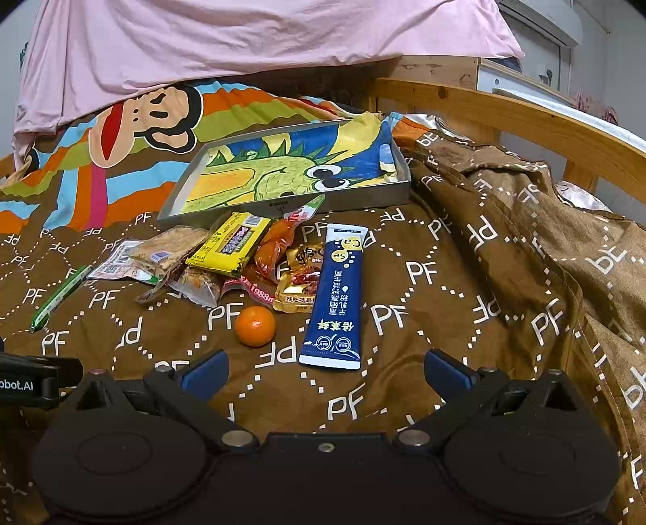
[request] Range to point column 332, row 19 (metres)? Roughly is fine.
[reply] Looks like 0.54 metres.
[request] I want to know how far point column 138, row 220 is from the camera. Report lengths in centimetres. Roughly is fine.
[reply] Around 42 centimetres.
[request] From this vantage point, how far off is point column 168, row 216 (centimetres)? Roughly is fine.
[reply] About 41 centimetres.
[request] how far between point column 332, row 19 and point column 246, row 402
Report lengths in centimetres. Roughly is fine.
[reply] Estimated: 81 centimetres.
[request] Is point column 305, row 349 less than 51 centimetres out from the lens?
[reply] Yes
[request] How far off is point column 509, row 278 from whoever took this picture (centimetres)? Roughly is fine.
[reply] 23 centimetres, roughly.
